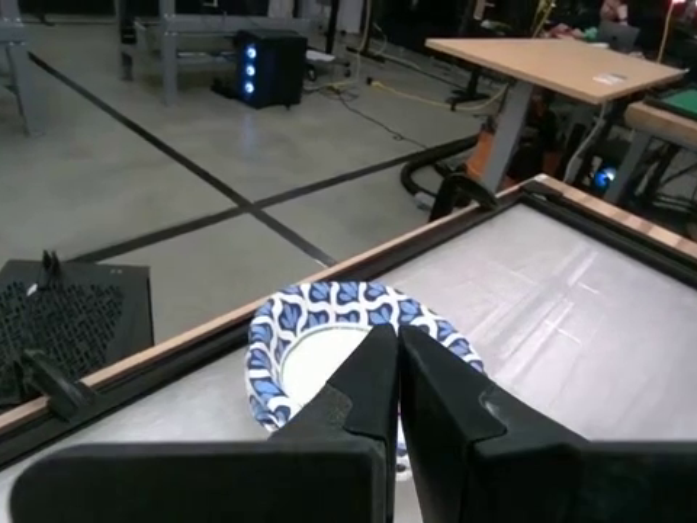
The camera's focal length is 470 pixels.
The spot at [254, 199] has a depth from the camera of 2.27 m.
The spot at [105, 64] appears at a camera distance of 3.55 m.
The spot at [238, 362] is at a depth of 0.40 m.
